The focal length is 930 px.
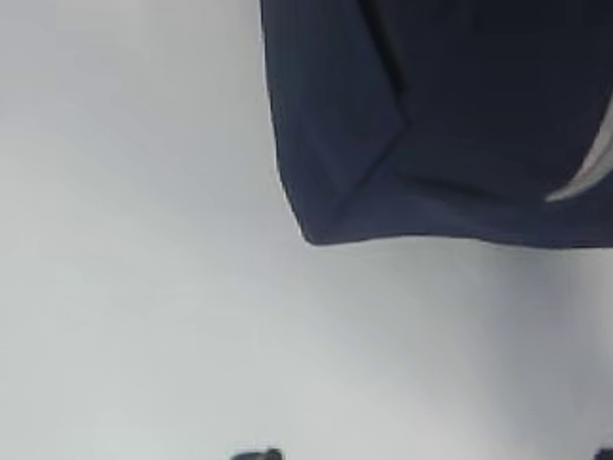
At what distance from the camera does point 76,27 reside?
0.416 metres

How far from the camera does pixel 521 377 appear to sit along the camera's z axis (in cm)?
38.7

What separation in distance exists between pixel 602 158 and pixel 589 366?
0.459 feet

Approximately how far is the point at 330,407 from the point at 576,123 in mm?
176

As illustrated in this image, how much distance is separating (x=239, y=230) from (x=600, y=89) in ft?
0.601

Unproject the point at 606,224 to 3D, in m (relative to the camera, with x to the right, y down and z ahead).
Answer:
(0.123, -0.003, 0.371)

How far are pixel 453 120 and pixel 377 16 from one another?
0.125 ft

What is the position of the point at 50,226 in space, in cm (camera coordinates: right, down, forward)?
(-10.6, -0.1, 40.8)

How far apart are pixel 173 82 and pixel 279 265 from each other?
9.0 cm

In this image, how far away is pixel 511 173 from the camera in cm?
28.8

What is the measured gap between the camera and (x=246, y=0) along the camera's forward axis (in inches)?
16.22

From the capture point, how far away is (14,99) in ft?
1.361

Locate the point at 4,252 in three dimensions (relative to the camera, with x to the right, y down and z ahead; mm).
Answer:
(-124, 10, 408)

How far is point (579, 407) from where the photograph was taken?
384 mm

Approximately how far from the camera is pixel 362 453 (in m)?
0.388

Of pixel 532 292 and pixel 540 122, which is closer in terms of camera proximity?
pixel 540 122

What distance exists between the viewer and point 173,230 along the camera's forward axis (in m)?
0.404

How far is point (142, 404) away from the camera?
0.397m

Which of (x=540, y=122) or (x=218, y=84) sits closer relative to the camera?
(x=540, y=122)

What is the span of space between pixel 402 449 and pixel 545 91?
18.1 centimetres
